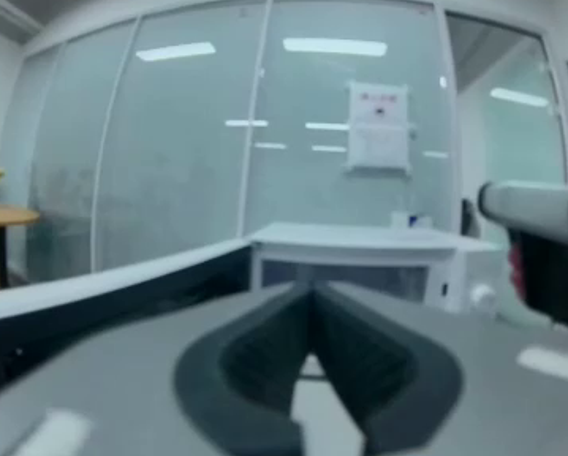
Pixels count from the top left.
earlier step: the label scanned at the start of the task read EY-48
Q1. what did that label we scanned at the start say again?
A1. the label read EY-48.

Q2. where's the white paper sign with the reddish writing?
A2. it's on the glass wall, above the white boxy appliance.

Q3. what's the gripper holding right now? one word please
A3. nothing

Q4. From this vantage point, how far off is the microwave at column 353, row 257? Reply in plain English.
A4. The distance between the lens and the microwave at column 353, row 257 is 363 mm.

Q5. Camera-to-pixel column 116, row 239 range? Reply in plain English.
A5. In this image, the depth of pixel column 116, row 239 is roughly 1389 mm.

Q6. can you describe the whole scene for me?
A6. it's an indoor room with a wall of frosted glass panels that reflect the ceiling lights. a white boxy appliance with a dark front panel sits ahead on a grey surface, with dark gripper fingers in the foreground. part of a round wooden-looking tabletop shows at the left edge, and a white and black object pokes in from the right.

Q7. Give me the depth of pixel column 514, row 246. Reply in plain English.
A7. Pixel column 514, row 246 appears at a camera distance of 130 mm.

